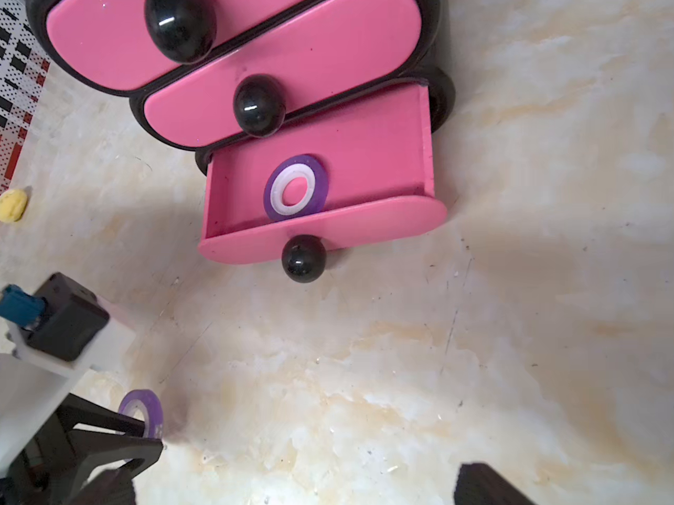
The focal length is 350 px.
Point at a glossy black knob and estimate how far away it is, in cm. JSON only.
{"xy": [180, 16], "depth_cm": 15.2}
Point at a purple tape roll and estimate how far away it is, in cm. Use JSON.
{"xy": [302, 166], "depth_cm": 27.3}
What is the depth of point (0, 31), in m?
0.643
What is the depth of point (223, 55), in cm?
18.9
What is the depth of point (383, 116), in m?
0.249
